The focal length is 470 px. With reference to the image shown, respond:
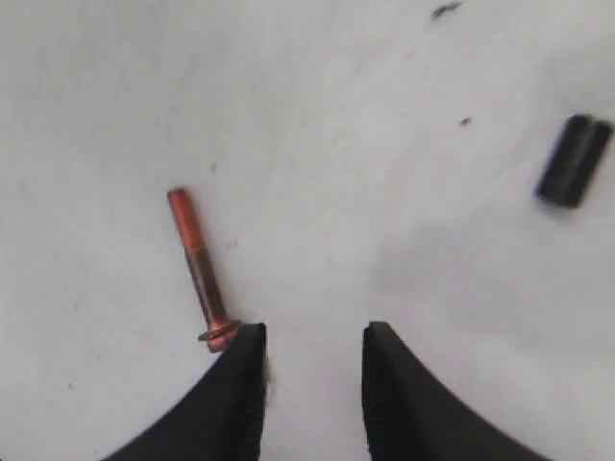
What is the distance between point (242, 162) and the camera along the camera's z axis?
20.5 centimetres

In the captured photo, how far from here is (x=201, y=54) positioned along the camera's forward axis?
0.197 m

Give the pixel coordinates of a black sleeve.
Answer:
(573,157)

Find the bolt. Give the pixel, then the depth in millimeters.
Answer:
[201,270], 209 millimeters

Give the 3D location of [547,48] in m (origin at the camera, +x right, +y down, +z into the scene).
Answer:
(0.091, -0.063, 0.185)

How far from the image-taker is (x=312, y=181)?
0.669ft

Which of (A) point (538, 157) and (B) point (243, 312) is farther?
(B) point (243, 312)

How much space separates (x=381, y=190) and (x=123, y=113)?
0.383 ft

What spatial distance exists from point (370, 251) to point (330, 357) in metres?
0.054

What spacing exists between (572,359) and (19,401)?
26.2 cm

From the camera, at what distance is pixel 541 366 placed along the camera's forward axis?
20.8 cm

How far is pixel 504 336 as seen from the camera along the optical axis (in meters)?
0.208

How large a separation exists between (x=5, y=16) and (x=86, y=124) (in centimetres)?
5.5

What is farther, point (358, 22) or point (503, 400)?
point (503, 400)

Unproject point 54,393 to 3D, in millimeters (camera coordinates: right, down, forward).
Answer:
(-127, 90, 234)

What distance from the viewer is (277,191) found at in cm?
20.6

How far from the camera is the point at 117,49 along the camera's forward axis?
0.200 meters

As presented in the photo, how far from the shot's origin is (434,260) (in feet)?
0.674
